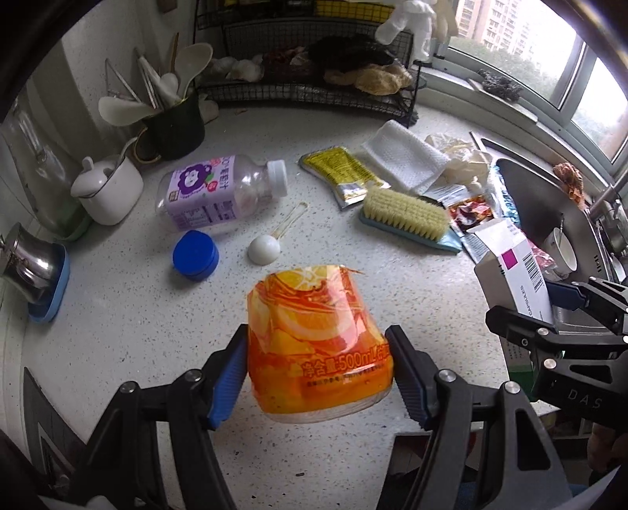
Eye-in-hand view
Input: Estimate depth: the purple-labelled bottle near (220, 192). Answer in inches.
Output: 7.7 inches
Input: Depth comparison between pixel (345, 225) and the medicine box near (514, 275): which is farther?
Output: Pixel (345, 225)
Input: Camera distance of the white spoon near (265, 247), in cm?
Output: 21.7 centimeters
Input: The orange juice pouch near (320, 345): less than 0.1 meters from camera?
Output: Yep
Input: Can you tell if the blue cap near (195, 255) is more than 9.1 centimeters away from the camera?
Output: Yep
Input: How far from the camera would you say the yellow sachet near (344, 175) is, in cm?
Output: 26.7 centimeters
